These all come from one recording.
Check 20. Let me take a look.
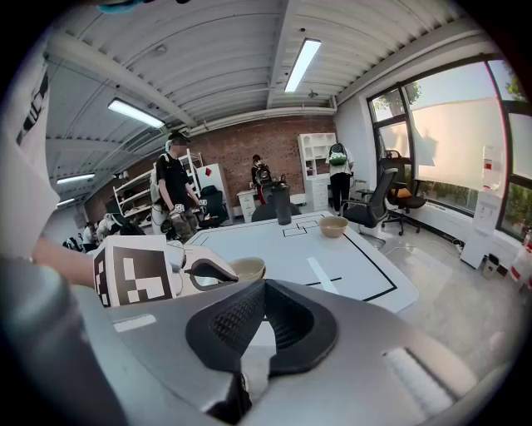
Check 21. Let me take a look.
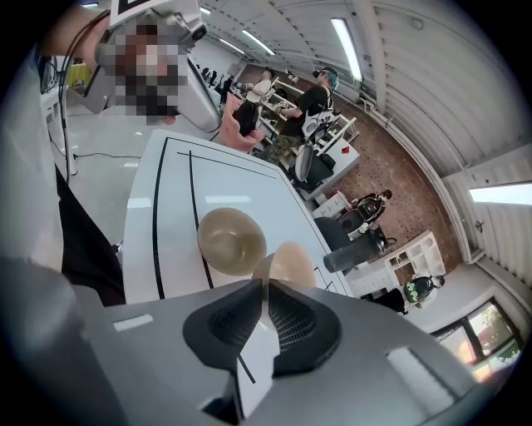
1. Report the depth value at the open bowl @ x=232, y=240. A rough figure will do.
approximately 23 cm
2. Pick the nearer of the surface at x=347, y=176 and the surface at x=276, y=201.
the surface at x=276, y=201
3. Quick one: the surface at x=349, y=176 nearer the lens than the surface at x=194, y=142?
no
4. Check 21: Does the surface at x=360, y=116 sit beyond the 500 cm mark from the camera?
no
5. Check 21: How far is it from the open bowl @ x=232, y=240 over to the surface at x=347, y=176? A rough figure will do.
approximately 318 cm
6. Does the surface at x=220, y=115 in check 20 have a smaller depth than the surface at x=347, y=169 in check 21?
no
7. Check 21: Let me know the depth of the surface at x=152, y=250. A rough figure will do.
approximately 15 cm
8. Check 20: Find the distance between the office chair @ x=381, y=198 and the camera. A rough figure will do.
approximately 105 cm
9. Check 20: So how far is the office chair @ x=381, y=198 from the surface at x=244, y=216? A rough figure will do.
approximately 262 cm
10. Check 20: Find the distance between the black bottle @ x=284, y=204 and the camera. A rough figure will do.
approximately 57 cm
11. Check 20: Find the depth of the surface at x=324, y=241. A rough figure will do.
approximately 41 cm
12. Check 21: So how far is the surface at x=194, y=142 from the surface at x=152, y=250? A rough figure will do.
approximately 38 cm
